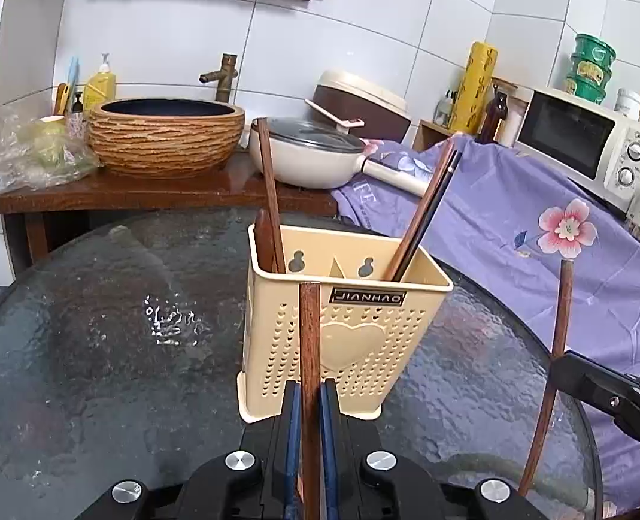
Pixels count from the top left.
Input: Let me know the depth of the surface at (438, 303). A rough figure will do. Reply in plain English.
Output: Its depth is about 258 mm.
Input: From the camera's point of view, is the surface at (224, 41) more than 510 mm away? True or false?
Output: true
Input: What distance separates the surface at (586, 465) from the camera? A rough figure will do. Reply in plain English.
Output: I'd estimate 301 mm.
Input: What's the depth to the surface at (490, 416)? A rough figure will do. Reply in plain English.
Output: Somewhere near 355 mm.
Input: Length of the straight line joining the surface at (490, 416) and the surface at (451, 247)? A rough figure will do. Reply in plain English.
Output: Approximately 500 mm.
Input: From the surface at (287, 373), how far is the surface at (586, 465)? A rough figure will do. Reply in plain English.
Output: My estimate is 380 mm.
